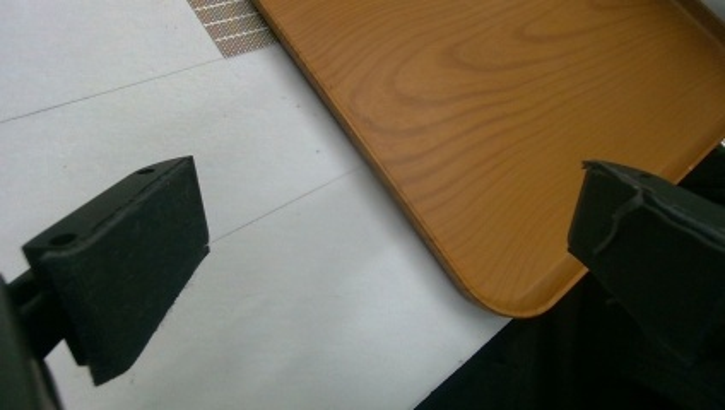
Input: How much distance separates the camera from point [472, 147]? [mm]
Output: 217 mm.
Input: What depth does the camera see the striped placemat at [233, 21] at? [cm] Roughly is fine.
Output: 21 cm.
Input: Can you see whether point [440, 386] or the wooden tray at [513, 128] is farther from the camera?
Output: The wooden tray at [513, 128].
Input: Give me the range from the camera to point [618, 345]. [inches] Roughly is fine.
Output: 7 in.
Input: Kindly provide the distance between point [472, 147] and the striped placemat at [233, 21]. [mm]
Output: 158 mm.
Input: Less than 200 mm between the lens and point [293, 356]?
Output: Yes.
